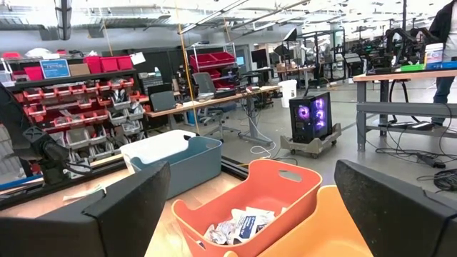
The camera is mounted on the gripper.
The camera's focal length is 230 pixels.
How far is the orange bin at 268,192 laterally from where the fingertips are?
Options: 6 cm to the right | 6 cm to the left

6 cm to the right

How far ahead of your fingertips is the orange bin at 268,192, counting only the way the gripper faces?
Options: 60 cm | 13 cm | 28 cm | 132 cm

28 cm

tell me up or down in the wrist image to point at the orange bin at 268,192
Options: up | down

down

